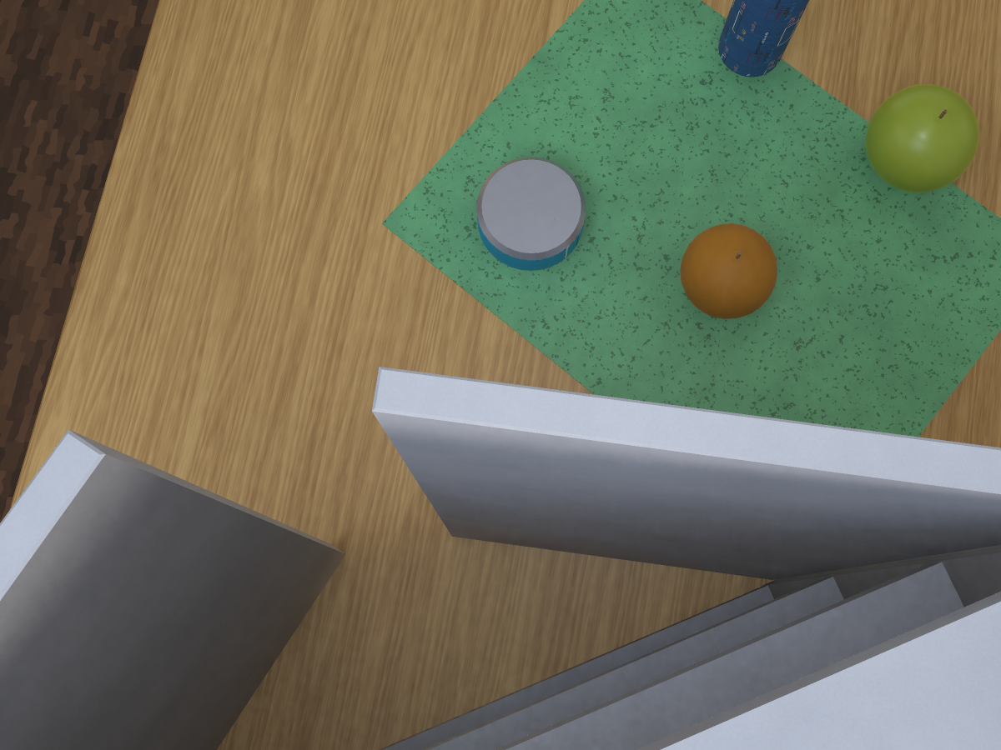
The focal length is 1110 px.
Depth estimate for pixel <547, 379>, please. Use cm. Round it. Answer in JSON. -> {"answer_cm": 87}
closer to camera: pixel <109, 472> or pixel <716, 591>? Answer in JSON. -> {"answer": "pixel <109, 472>"}
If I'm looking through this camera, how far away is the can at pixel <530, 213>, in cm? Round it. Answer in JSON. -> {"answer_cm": 86}
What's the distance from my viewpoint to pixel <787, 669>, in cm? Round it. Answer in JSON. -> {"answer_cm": 48}
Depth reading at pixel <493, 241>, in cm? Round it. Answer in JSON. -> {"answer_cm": 86}
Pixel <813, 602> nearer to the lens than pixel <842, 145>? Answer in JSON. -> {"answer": true}
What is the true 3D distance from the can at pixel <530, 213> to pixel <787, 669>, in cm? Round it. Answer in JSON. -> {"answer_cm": 47}
